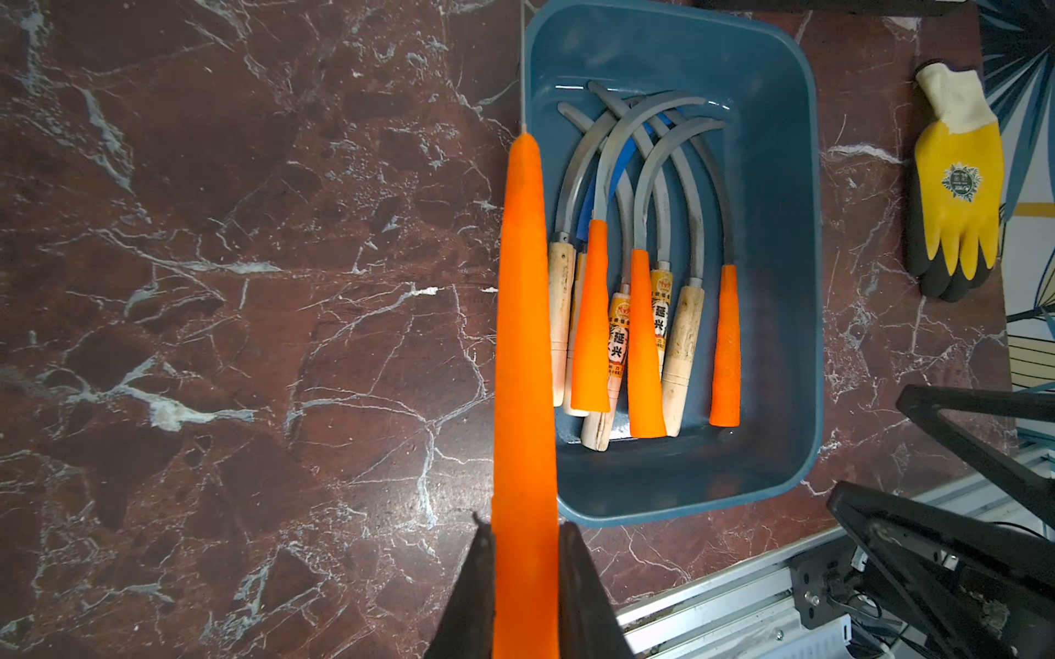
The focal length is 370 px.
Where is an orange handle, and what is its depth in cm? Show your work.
Location: (727, 348)
Opposite edges: (724, 427), (734, 265)
Size in the image = √((734 - 724)² + (427 - 265)²) = 162 px
Actual size ≈ 14.6 cm
Distance = focal length × actual size / size in the image = 370 × 14.6 / 162 = 33.3 cm
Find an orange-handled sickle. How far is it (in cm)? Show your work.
Location: (591, 335)
Opposite edges: (588, 241), (590, 411)
Size in the image = √((590 - 588)² + (411 - 241)²) = 170 px
Actual size ≈ 12.7 cm
Distance = focal length × actual size / size in the image = 370 × 12.7 / 170 = 27.6 cm
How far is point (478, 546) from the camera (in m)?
0.078
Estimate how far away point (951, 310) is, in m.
0.445
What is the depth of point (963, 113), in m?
0.412
